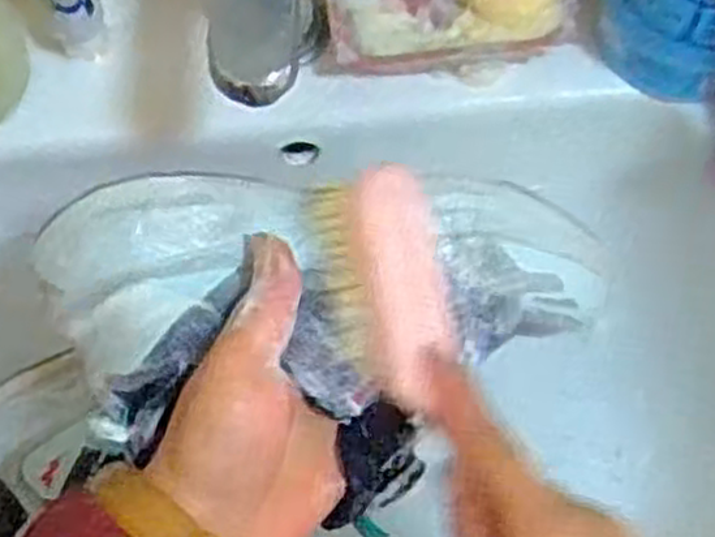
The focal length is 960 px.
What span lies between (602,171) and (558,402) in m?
0.143

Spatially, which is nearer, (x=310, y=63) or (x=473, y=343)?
(x=473, y=343)

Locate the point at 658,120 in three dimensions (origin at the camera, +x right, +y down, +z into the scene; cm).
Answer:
(17.2, -8.5, 54.6)

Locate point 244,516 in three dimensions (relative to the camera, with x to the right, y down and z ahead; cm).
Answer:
(-3.9, 8.6, 33.3)

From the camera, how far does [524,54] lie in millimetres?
541

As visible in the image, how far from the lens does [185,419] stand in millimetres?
333

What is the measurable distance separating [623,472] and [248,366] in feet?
1.001

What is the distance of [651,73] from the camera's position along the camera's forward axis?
0.539 metres

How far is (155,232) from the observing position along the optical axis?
361mm

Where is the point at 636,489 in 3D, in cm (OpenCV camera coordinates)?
(16.0, 12.7, 54.4)

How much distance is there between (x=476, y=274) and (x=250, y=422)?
0.386ft

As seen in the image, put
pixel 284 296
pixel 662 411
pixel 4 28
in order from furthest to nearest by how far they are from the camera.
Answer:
1. pixel 662 411
2. pixel 4 28
3. pixel 284 296

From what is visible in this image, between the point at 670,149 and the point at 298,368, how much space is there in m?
0.299

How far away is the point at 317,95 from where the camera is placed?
56.4cm

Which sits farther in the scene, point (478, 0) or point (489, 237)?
point (478, 0)

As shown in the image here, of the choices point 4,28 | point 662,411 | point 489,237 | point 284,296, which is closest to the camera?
point 284,296

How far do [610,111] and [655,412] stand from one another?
0.578ft

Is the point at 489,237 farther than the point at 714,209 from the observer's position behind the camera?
No

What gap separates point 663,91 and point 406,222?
25.5cm

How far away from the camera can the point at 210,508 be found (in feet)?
1.078

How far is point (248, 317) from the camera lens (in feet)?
1.106

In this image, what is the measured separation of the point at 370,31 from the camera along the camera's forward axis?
0.536 metres

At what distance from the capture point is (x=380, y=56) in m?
0.531
